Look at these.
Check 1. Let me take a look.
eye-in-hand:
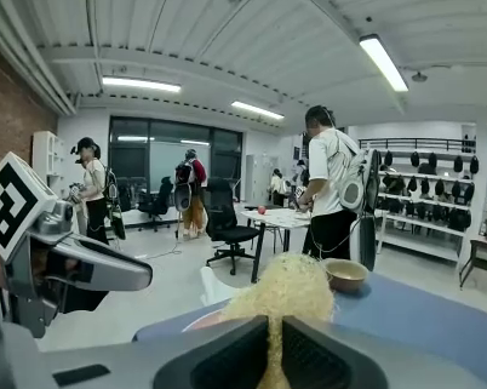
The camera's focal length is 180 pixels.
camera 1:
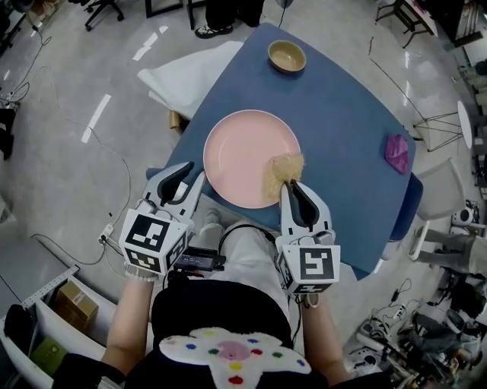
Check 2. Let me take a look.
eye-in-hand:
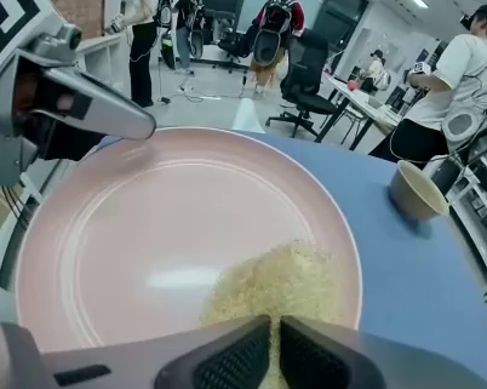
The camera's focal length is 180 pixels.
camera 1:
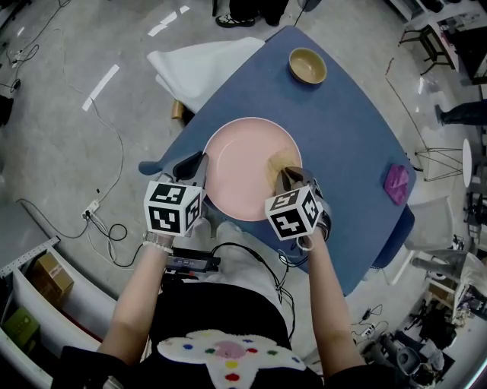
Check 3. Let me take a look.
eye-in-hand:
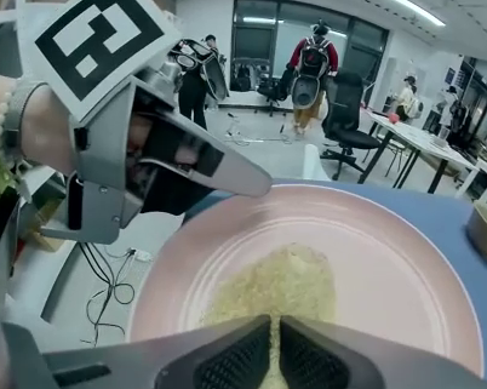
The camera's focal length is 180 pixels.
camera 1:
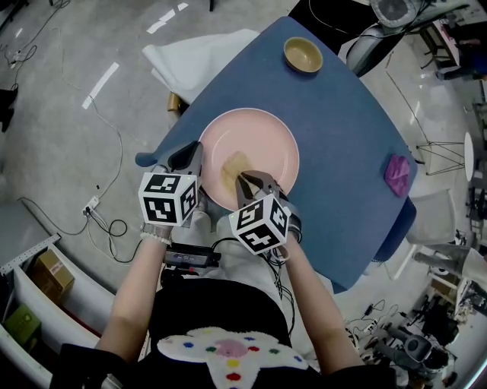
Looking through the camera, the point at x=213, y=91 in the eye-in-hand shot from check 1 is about 11.8 ft away.
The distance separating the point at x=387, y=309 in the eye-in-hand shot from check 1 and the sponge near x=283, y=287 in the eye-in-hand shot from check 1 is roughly 1.2 ft.
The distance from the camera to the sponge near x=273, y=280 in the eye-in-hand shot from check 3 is 0.4 ft.
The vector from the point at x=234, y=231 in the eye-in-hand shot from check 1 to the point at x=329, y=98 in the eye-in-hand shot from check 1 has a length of 10.3 ft.
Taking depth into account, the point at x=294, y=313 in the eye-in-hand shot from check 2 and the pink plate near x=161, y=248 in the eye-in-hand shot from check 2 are 0.4 ft apart.
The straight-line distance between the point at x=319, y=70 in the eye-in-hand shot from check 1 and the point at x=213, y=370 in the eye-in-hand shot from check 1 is 10.8 ft.
